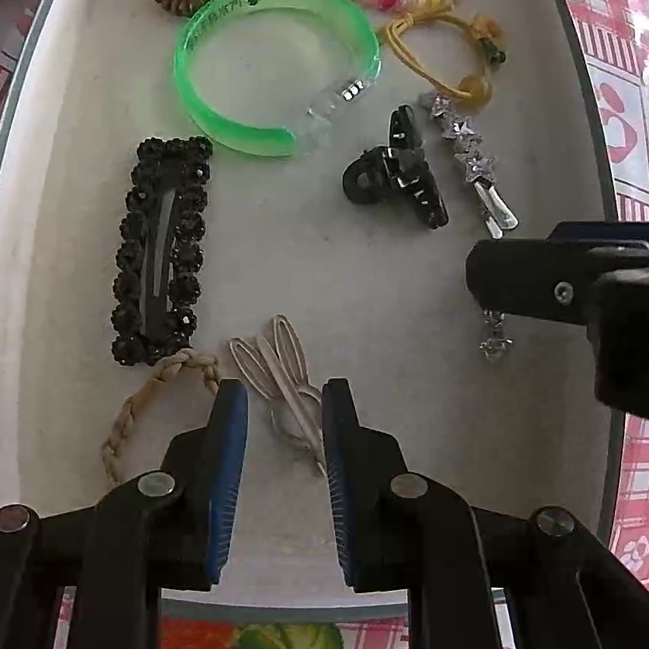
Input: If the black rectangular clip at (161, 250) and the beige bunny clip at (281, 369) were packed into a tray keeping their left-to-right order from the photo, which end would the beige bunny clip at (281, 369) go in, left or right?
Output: Right.
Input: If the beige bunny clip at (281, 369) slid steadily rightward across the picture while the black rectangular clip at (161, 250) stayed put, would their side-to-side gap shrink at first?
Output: No.
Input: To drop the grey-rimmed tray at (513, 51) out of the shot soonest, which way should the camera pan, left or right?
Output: Left.
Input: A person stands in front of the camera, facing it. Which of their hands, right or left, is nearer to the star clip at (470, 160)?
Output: Left.
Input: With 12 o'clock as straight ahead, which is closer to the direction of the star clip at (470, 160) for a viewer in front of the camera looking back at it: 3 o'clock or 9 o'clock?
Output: 9 o'clock.
